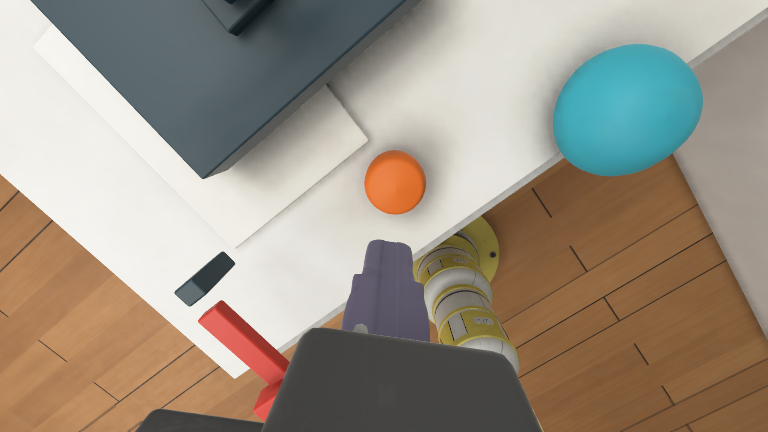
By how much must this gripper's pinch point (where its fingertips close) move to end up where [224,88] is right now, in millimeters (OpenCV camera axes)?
(-119, -113, 74)

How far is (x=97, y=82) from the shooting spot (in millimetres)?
292

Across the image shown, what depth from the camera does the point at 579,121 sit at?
0.257 m

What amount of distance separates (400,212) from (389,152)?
5.3 centimetres

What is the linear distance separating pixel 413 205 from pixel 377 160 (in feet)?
0.159

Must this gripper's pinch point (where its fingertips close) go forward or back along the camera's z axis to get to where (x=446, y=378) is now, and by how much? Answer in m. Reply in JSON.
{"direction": "back", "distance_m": 0.125}

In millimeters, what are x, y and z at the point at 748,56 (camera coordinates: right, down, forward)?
(795, -348, 721)

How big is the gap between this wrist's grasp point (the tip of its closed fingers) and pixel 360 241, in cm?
17.6

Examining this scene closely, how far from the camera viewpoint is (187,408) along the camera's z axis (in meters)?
1.495

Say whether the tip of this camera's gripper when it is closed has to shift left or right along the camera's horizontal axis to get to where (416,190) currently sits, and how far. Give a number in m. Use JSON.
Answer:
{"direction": "right", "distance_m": 0.025}

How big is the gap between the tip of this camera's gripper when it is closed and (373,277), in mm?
42

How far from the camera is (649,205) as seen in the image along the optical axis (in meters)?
1.196

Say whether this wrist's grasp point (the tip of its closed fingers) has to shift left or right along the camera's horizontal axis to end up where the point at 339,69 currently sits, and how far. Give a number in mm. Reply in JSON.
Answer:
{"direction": "left", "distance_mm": 38}

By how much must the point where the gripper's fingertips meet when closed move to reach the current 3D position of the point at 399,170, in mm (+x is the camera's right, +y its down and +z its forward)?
(11, -57, 102)

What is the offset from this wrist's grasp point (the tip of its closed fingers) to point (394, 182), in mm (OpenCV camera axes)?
(6, -48, 102)

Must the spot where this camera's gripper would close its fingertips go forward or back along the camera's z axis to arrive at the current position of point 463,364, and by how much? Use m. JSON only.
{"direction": "back", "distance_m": 0.123}

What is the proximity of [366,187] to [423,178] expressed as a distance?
48 mm

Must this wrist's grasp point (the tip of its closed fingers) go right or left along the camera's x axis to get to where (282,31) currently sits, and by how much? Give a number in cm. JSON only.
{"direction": "left", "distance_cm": 7.3}

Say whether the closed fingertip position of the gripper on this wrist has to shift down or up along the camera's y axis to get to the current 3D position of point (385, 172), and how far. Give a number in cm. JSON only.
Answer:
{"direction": "up", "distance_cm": 5.6}

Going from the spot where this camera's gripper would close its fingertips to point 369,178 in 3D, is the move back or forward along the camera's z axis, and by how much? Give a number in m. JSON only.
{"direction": "forward", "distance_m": 0.107}
